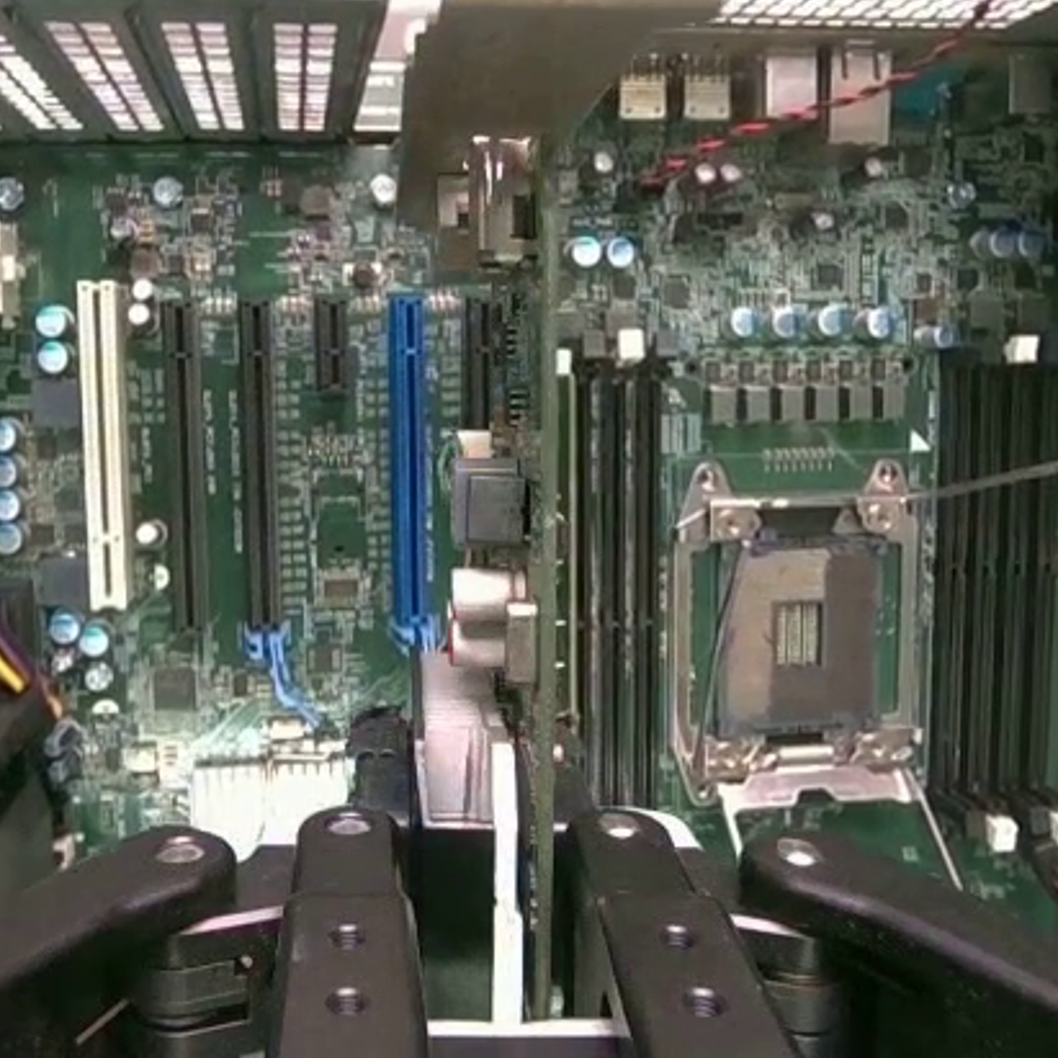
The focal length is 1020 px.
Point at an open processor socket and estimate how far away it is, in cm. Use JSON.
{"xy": [794, 621], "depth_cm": 30.0}
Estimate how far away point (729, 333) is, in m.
0.288
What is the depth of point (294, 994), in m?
0.076
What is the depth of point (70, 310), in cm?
27.1
